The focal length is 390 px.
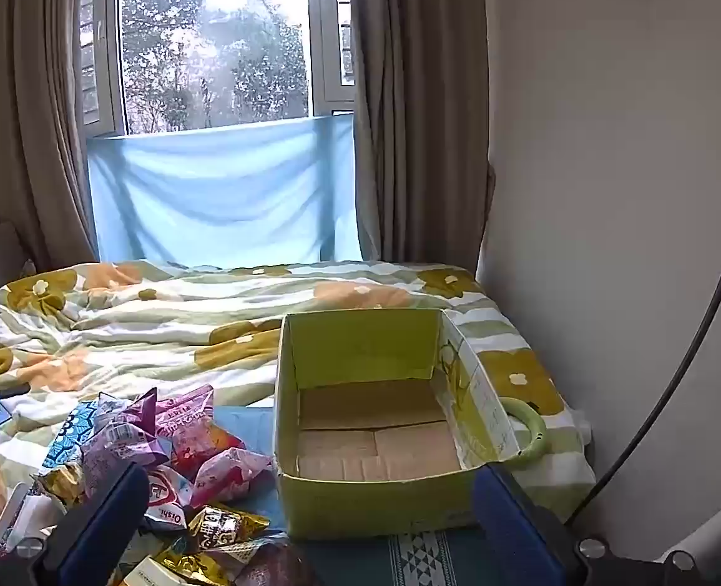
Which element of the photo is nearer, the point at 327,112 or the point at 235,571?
the point at 235,571

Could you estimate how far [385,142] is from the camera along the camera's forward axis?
1355 mm

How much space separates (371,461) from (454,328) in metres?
0.221

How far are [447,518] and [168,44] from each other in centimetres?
181.1

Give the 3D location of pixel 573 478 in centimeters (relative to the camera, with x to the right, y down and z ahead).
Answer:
(47.0, 36.3, 65.7)

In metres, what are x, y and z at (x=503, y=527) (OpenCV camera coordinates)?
(0.043, 0.063, 0.088)

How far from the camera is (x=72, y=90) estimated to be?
42.57 inches

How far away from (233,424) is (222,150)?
4.329ft

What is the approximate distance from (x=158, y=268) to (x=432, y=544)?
1.420 meters

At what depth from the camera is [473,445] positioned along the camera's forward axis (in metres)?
0.444

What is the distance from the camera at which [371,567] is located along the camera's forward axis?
0.333 meters

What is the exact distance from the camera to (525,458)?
675mm

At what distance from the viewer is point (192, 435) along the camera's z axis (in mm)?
432

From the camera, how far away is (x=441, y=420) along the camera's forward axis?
0.541 m

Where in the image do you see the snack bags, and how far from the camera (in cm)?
(175, 505), 32.6 cm

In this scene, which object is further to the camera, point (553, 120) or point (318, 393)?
point (553, 120)

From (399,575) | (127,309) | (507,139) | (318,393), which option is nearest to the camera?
(399,575)

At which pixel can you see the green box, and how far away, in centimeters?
(369,423), 53.4 centimeters

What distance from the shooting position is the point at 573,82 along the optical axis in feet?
2.687
